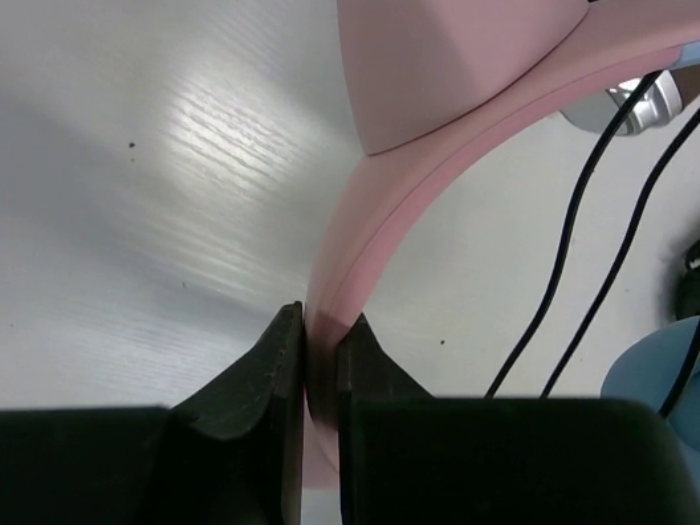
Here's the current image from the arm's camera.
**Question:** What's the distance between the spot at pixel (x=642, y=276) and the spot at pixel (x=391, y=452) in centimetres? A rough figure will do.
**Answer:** Around 45 centimetres, point to point.

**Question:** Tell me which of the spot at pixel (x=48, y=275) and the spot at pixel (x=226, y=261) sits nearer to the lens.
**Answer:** the spot at pixel (x=48, y=275)

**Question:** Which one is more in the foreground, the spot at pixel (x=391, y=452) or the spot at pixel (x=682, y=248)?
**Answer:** The spot at pixel (x=391, y=452) is closer to the camera.

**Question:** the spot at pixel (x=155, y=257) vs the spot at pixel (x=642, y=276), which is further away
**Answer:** It's the spot at pixel (x=642, y=276).

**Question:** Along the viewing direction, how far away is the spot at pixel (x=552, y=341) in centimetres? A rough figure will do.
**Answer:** The depth is 39 centimetres.

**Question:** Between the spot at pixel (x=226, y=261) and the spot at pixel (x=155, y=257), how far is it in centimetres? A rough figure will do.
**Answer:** I get 3 centimetres.

